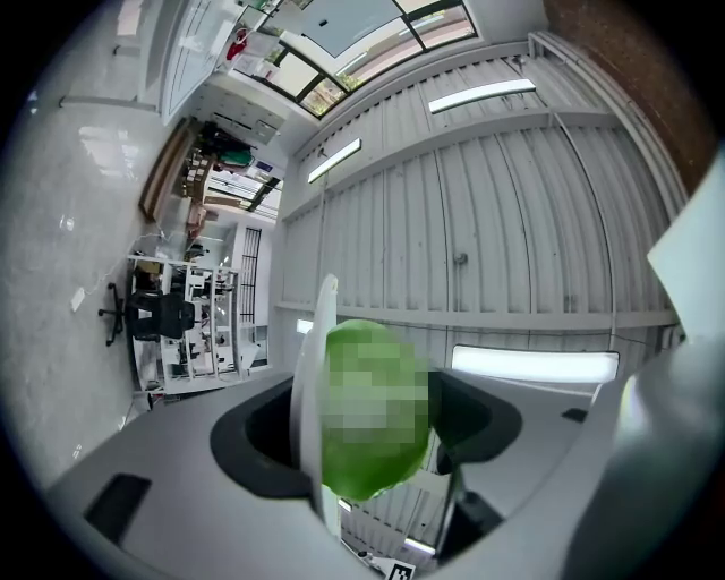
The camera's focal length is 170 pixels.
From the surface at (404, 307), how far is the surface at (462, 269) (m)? The distance is about 0.65 meters.
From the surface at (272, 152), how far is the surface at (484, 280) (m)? The distance is about 4.17 meters.
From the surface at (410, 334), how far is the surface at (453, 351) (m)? The distance is about 0.43 meters.
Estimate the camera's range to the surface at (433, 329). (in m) Looks like 1.49 meters.
